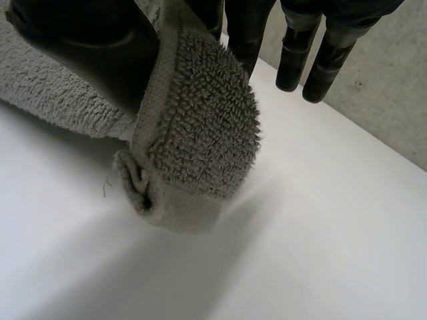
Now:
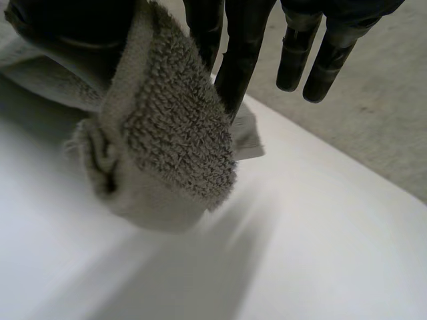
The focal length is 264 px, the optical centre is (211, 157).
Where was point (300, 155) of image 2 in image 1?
[380, 171]
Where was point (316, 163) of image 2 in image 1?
[397, 182]
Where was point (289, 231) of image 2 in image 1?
[377, 258]
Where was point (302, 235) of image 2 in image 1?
[391, 264]
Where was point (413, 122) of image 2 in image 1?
out of view
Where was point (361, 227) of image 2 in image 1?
out of view
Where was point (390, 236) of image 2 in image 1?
out of view
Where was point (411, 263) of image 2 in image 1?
out of view
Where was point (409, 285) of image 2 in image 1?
out of view
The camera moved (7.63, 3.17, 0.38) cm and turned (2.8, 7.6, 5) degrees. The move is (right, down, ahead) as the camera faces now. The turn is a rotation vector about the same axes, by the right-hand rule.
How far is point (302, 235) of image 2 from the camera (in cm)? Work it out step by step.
Same point in image 1: (391, 264)
Lens distortion: small
Without the rotation = (391, 264) rotated by (-2.8, -7.6, -5) degrees = (355, 256)
Shift in x = 355 - 302 = 53 px
Pixels from centre = 355 - 211 = 144 px
Depth = (focal length * move right - pixels from centre * move ahead) / shift = (264 * 7.63 - 144 * 0.38) / 53 = (2014.32 - 54.72) / 53 = 1959.6 / 53 = 37.0 cm
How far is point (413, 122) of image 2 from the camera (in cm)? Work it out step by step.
Same point in image 1: out of view, so can't triangulate
Depth ~ 55.2 cm
